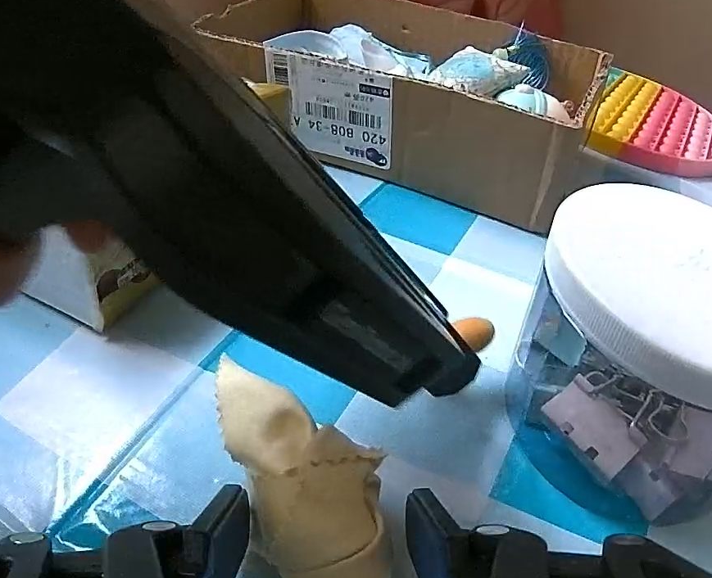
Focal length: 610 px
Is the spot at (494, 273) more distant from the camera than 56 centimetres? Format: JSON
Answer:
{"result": false}
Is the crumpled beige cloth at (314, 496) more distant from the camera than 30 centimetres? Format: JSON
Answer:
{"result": false}
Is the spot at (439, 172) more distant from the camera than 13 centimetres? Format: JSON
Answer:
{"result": true}
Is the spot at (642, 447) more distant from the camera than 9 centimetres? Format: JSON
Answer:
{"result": true}
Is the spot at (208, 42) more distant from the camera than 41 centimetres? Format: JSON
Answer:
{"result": false}
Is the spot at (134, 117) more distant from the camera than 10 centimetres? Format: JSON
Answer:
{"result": false}
